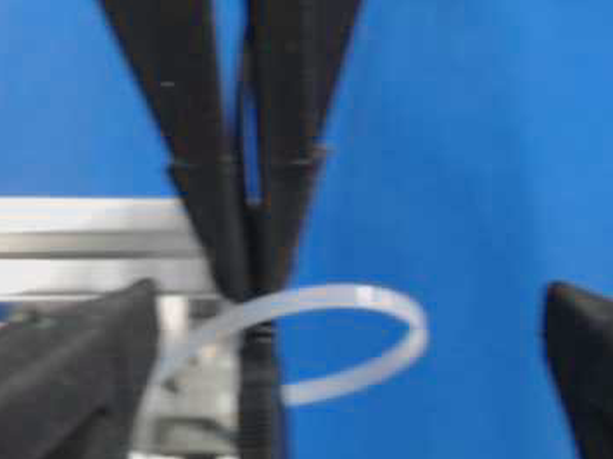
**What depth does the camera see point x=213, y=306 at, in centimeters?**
24.9

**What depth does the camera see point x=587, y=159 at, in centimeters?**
31.9

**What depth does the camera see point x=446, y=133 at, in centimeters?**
32.2

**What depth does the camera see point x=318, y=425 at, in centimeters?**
26.2

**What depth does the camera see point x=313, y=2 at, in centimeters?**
18.7

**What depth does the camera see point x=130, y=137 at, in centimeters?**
31.4

